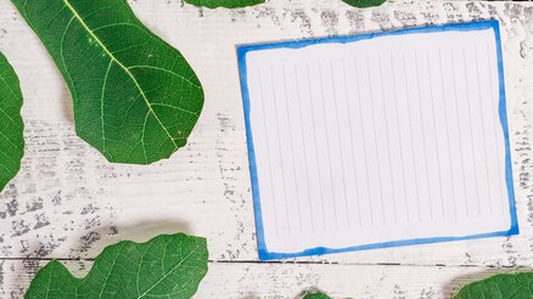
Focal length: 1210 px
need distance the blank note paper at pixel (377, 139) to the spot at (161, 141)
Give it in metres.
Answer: ~0.125 metres.
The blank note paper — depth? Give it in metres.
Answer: ~0.709 metres.
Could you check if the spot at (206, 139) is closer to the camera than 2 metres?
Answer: Yes.
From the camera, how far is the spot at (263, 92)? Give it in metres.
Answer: ~0.704 metres.
